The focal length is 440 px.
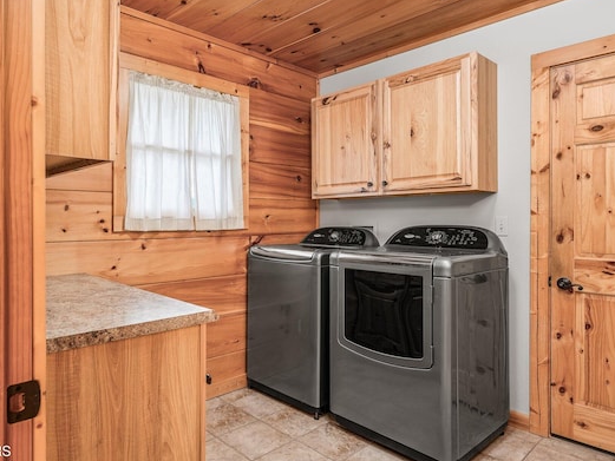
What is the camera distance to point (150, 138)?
2.55 metres

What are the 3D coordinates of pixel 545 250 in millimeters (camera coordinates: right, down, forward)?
(1310, 109, 2510)

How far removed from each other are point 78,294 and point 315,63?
2526mm

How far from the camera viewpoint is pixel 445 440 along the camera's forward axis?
6.87ft

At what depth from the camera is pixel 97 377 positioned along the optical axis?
1106mm

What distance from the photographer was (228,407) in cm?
280

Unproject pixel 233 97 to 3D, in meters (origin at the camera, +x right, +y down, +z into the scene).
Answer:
(-0.52, -0.92, 2.99)

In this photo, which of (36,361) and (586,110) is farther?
(586,110)

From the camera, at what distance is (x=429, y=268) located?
214 cm

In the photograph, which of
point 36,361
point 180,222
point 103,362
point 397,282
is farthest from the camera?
point 180,222

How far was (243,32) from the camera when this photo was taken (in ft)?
9.24

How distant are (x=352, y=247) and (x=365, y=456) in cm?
136

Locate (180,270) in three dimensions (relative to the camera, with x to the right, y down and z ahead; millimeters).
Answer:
(-813, 255, 2751)

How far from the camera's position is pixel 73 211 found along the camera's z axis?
229cm

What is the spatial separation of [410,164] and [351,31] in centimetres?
96

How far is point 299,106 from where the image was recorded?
3494mm

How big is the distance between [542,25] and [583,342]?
69.0 inches

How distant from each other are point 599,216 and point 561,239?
0.21 m

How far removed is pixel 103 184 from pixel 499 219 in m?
2.31

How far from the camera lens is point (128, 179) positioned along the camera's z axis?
8.12 ft

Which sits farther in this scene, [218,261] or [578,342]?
[218,261]

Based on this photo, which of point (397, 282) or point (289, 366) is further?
point (289, 366)

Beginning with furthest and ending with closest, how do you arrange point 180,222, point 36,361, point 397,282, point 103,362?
point 180,222, point 397,282, point 103,362, point 36,361
